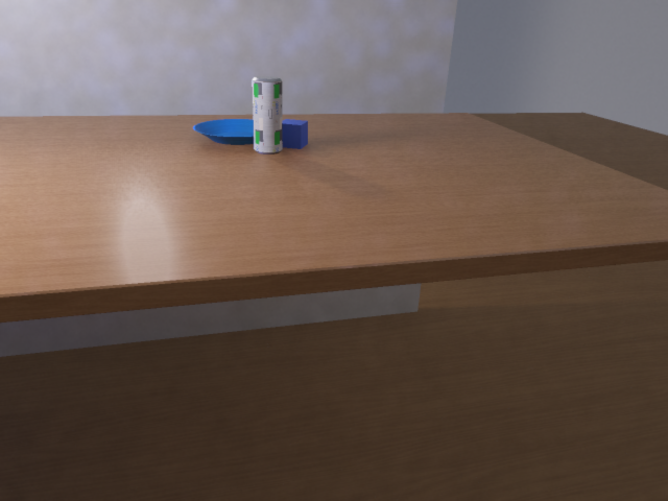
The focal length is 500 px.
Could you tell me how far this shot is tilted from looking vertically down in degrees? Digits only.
65
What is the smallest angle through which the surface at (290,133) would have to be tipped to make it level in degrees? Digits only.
90
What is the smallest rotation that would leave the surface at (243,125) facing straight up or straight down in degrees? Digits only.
29
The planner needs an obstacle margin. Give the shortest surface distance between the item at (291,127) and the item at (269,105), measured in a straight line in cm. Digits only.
1.4
